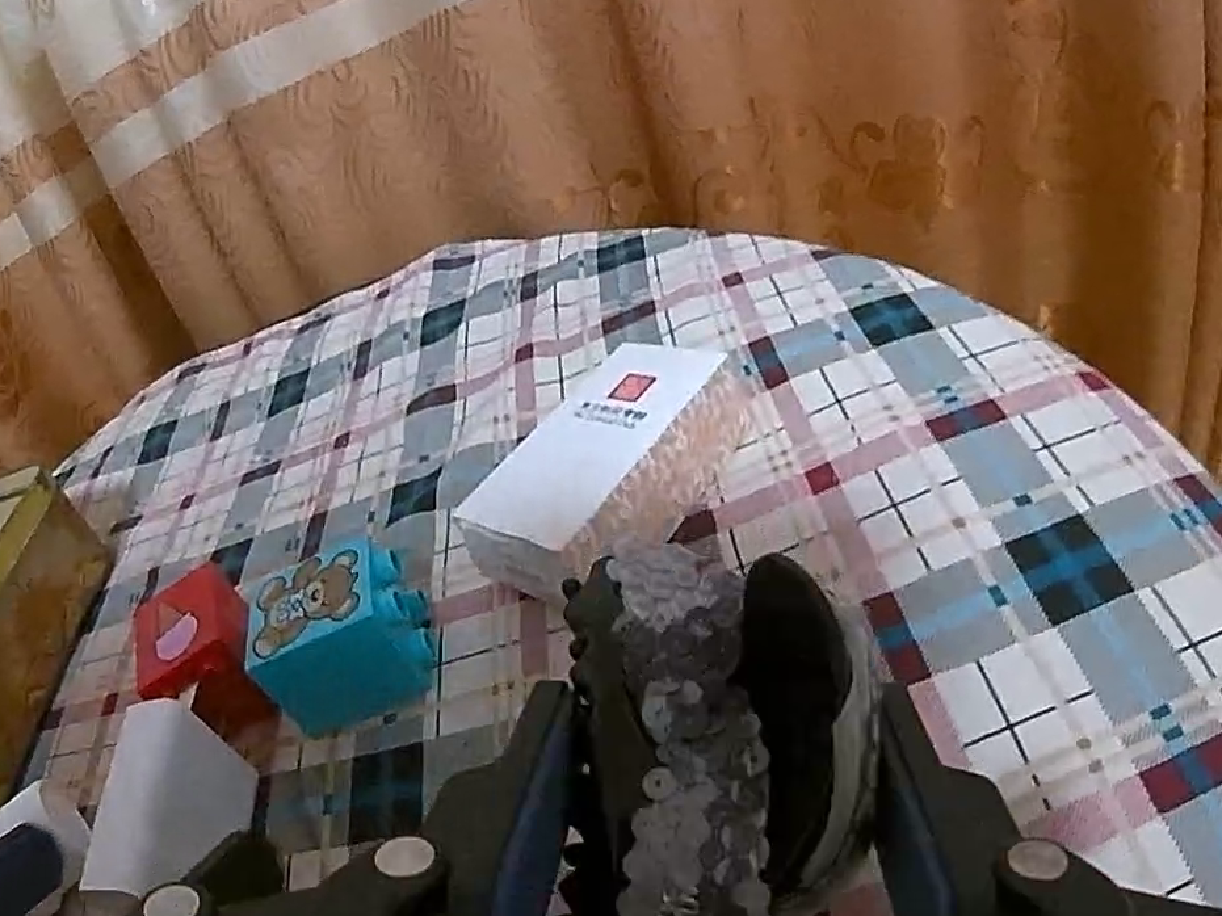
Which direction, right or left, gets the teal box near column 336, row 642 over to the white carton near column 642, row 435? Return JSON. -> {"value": "right"}
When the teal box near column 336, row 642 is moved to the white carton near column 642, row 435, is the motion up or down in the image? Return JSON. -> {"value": "up"}
